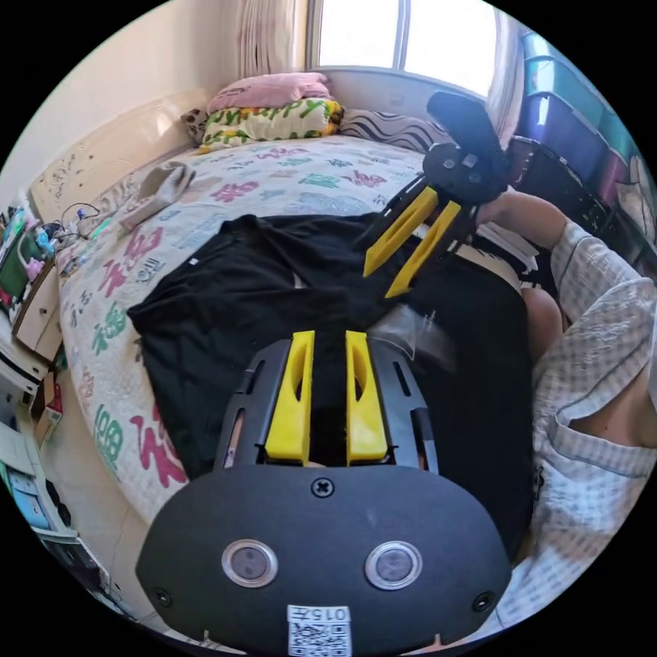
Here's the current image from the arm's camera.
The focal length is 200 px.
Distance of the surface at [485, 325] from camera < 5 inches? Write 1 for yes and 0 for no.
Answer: 0
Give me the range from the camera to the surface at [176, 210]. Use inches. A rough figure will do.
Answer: 17 inches
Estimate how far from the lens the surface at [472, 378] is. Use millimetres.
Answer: 226 millimetres
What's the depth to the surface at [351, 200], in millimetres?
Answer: 433 millimetres
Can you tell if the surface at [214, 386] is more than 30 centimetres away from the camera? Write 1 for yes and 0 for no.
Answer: 0
